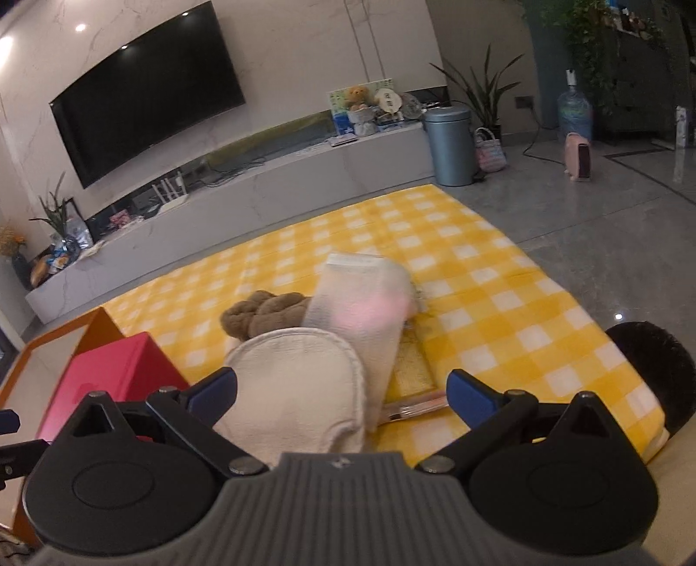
[request] I want to know how far the cream padded mitt at (296, 387) is from the camera. (in cm)
[reply] The depth is 23.4 centimetres.
[request] How much is the distance from the grey tiled floor at (609, 209) to pixel (256, 62), in cm?
[reply] It's about 186.2 centimetres.
[request] closer to camera: the grey tiled floor at (609, 209) or the yellow-and-white checked cloth at (500, 304)?
[reply] Going with the yellow-and-white checked cloth.
[request] Estimate the camera's range to pixel (268, 242). (in cm)
[reply] 56.2 centimetres, roughly.
[request] between pixel (614, 265) and the brown plush toy at (265, 314) which is further from camera
[reply] The more distant is pixel (614, 265).
[request] For this image, determine the depth of pixel (183, 144). (in cm)
[reply] Around 156.5 centimetres.
[request] How much distance separates the camera from pixel (332, 178), in cm?
[reply] 160.2 centimetres from the camera.
[request] What is the distance between the camera and pixel (282, 114), in cm?
[reply] Around 158.0 centimetres.
